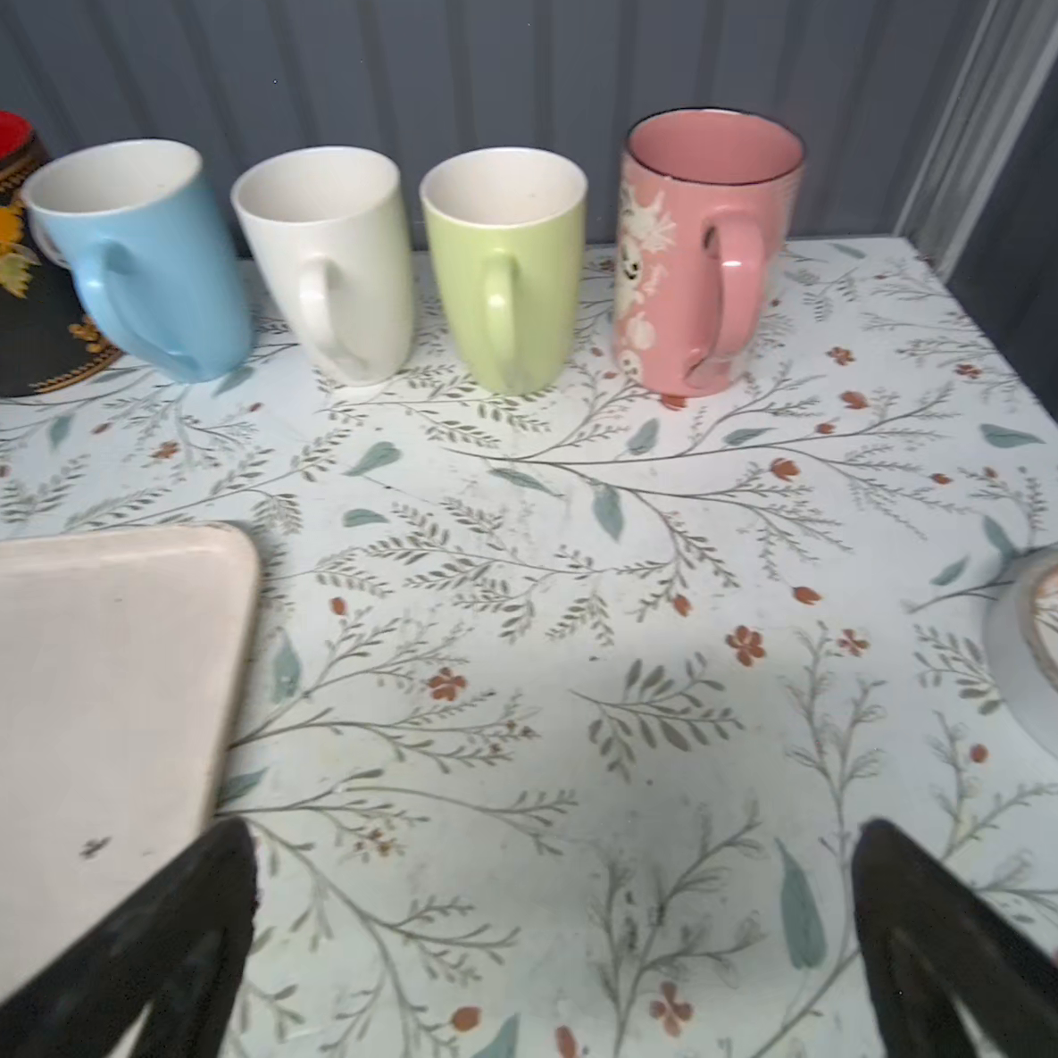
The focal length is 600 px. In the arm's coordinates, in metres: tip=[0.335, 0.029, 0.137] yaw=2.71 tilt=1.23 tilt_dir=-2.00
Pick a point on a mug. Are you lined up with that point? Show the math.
Mug: at (707, 162)
Going straight down, the gripper lands at: (555, 989)
Gap right in the image ≈ 0.075 m
Gap up in the image ≈ 0.318 m
Image right, in the arm's axes = (cos(yaw), sin(yaw)) = (cos(2.71), sin(2.71)) = (-0.908, 0.418)
Image up, in the arm's axes = (-sin(yaw), cos(yaw)) = (-0.418, -0.908)
Move = gap right * image right + gap up * image up = 0.075 * (-0.908, 0.418) + 0.318 * (-0.418, -0.908) = (-0.201, -0.257) m
New position = tip + move = (0.335, 0.029) + (-0.201, -0.257) = (0.134, -0.228) m
Distance to move = sqrt((-0.201)^2 + (-0.257)^2) = 0.326 m
Lined up (within 0.02 m)? 0.326 >= 0.02, so no
